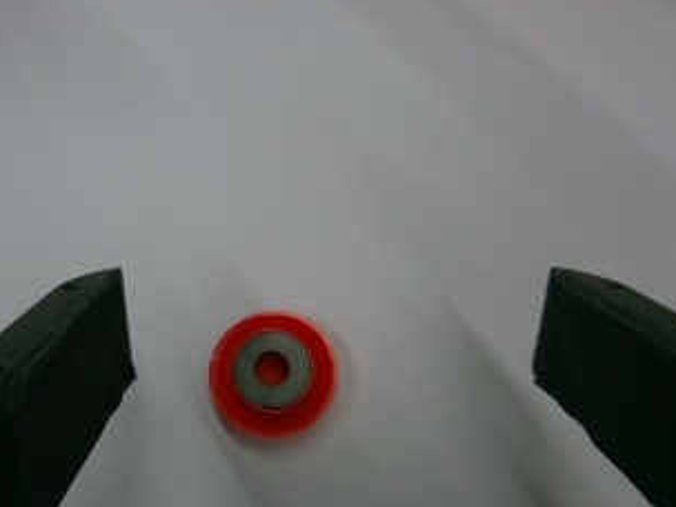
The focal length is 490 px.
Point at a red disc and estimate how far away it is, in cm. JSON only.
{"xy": [281, 421], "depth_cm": 10.6}
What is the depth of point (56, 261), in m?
0.13
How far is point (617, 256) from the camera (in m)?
0.12
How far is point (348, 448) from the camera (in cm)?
10.7
